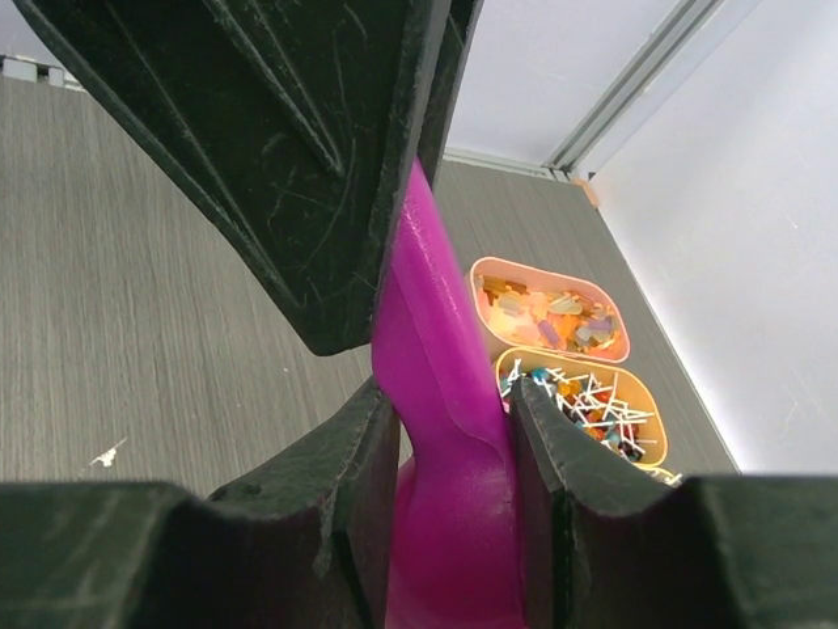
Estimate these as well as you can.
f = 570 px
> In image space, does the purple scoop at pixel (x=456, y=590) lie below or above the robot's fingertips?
below
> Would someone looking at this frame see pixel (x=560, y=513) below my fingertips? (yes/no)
yes
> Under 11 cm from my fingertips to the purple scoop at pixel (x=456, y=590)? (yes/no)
yes
